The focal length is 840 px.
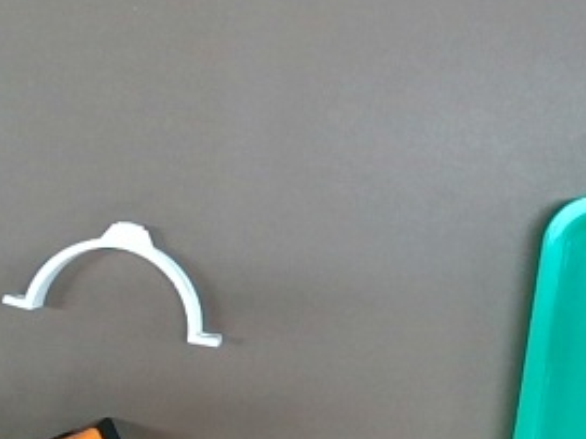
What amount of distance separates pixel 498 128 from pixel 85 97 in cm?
28.8

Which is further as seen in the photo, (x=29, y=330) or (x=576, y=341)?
(x=29, y=330)

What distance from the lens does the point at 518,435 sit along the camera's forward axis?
551mm

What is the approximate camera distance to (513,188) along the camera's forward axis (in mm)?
576

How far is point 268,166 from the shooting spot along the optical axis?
1.943ft

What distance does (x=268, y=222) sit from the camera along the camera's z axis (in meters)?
0.593

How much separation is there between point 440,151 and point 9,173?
0.302 meters

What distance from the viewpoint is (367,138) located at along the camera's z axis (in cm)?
58.5

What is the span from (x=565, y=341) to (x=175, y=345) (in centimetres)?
27.8

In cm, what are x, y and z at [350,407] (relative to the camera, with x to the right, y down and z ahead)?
(4.1, 13.5, 58.9)

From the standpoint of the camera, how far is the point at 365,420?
58.8 cm

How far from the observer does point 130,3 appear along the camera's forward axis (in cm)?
60.0

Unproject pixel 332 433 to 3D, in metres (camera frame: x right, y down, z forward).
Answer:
(0.029, 0.155, 0.591)

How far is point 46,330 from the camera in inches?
23.99

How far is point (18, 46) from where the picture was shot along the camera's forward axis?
0.608 metres

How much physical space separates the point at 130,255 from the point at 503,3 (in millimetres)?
313

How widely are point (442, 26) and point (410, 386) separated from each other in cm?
25.2

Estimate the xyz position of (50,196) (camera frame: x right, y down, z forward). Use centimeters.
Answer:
(-16.8, -1.5, 60.8)

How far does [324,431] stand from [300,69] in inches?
10.07
